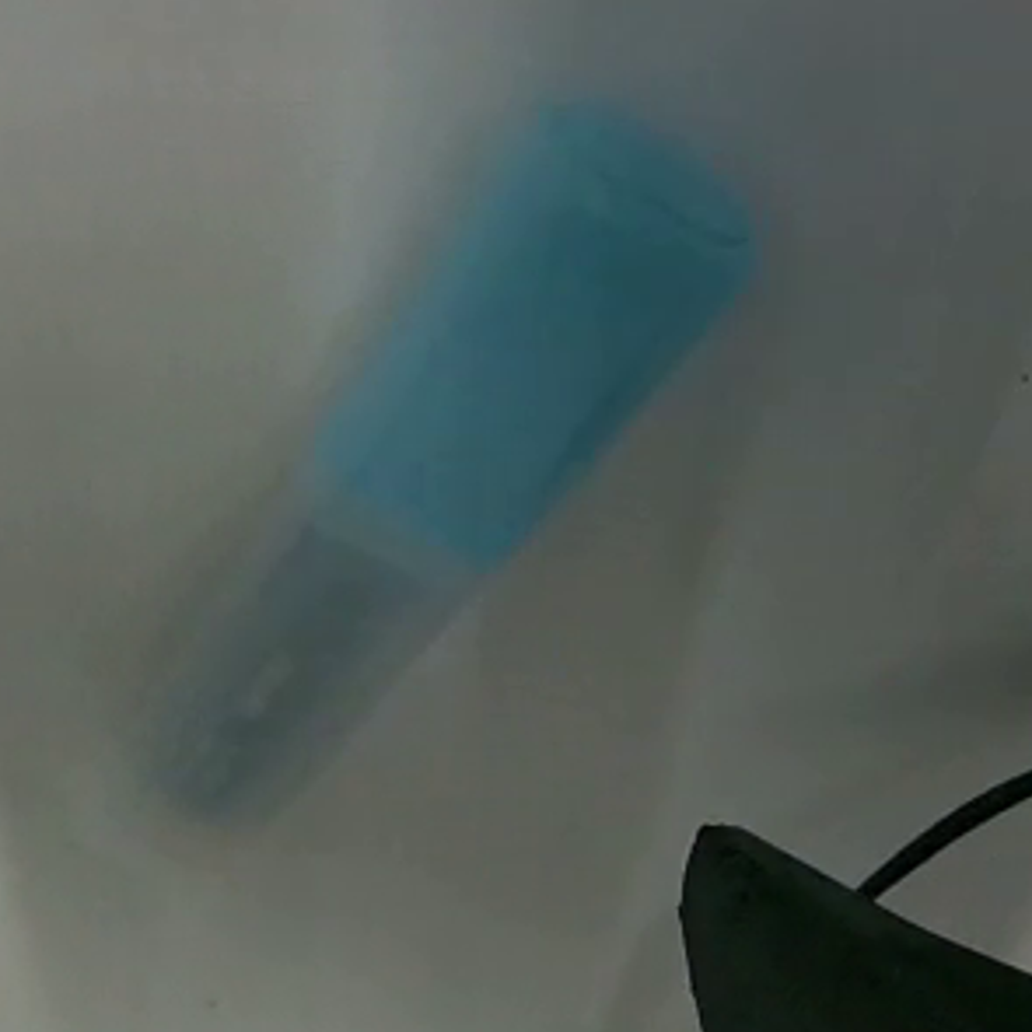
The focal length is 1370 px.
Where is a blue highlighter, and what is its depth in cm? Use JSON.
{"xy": [599, 250], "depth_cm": 12.2}
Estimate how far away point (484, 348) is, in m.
0.13
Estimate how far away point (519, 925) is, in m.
0.20
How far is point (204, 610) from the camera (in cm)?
16.3
